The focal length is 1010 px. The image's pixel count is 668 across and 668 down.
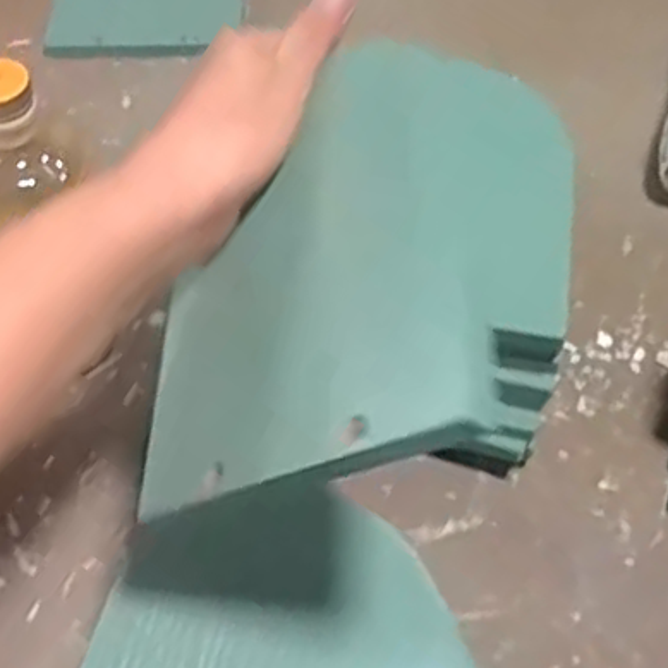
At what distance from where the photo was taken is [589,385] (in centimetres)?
58.9

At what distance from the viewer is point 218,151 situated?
1.179ft

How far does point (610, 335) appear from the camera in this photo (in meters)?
0.608

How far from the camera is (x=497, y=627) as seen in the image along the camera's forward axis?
511 mm

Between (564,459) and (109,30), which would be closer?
(564,459)

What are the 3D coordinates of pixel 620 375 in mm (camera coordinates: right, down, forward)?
(160, 22, 594)

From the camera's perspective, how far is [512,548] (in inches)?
21.10

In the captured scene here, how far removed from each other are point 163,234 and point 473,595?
267 mm

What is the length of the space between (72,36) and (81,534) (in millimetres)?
388

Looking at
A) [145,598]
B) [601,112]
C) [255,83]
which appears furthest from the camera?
[601,112]

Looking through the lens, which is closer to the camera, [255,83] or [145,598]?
[255,83]

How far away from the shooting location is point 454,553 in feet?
1.747

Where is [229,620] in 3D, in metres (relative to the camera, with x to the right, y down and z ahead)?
(-0.045, 0.121, 0.440)

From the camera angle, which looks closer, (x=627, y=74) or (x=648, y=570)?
(x=648, y=570)

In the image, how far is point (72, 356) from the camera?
0.336 m

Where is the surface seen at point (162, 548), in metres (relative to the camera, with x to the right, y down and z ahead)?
(-0.075, 0.092, 0.444)

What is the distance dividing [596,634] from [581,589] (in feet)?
0.071

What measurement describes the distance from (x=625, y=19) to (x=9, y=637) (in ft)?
1.975

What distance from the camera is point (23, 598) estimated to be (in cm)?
51.6

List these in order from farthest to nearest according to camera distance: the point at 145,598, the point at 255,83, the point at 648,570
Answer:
1. the point at 648,570
2. the point at 145,598
3. the point at 255,83

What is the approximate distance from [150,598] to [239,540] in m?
0.045

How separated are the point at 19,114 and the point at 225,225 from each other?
0.128 meters

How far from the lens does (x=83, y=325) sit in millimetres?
336
